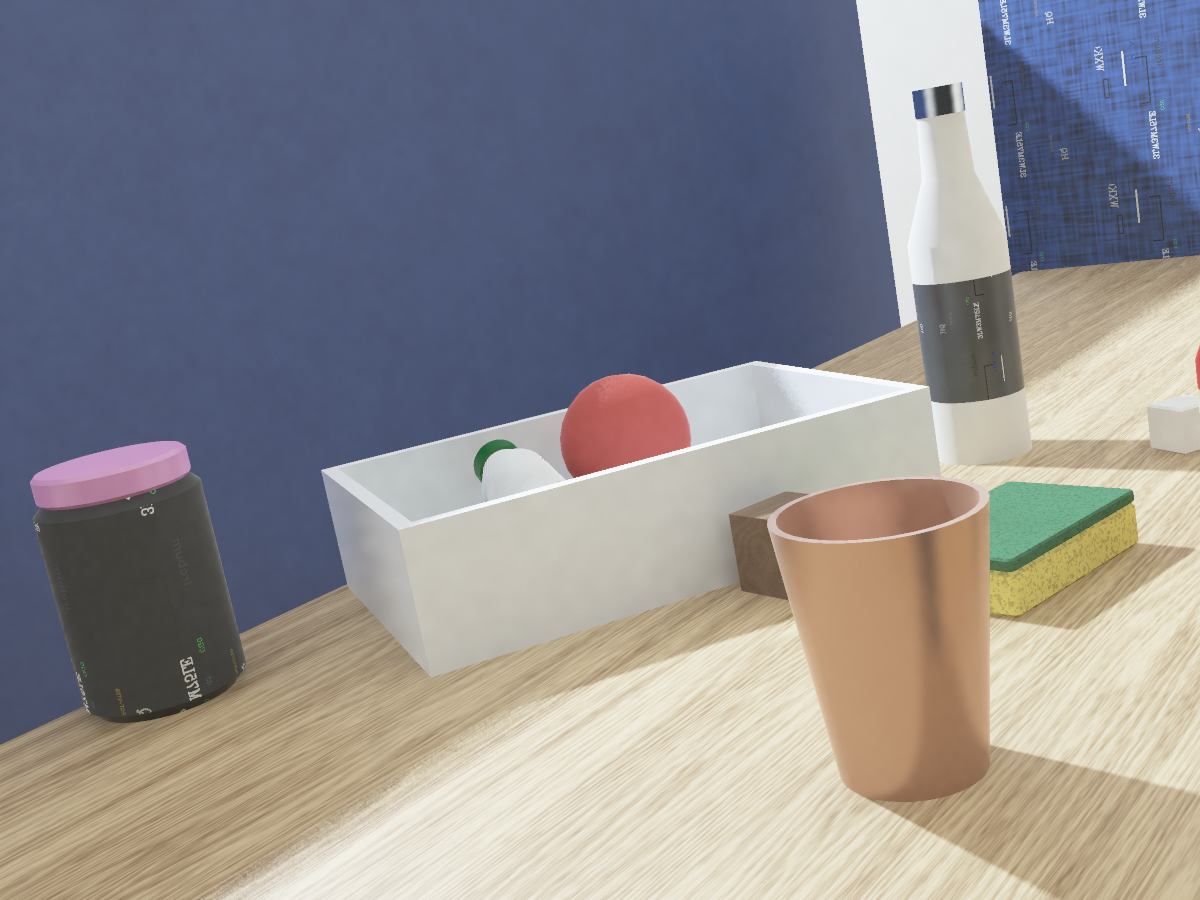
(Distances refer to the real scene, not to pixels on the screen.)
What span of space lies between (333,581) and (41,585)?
0.789ft

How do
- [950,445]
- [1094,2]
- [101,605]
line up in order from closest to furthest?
[101,605] → [950,445] → [1094,2]

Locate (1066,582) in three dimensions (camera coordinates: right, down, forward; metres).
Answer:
(0.212, 0.060, 0.634)

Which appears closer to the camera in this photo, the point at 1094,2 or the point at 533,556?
the point at 533,556

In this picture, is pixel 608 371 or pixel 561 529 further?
pixel 608 371

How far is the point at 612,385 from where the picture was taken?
2.646 feet

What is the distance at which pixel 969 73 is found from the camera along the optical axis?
3.245 m

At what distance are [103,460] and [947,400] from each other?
49.7cm

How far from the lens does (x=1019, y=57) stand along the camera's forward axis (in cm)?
161.2

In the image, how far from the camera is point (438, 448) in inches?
33.88

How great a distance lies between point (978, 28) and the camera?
3.230 m

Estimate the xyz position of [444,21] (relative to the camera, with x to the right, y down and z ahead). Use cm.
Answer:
(-13.2, -36.2, 118.2)

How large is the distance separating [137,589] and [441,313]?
1.787ft

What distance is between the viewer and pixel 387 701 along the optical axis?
0.654 m

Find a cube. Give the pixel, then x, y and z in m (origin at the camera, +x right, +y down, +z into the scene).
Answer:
(1175,425), at (0.333, -0.014, 0.809)

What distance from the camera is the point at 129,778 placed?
24.38 inches

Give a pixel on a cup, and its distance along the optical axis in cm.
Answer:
[895,628], 45.0 cm

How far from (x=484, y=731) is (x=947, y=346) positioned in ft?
1.360

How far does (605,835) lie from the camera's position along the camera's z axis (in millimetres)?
487
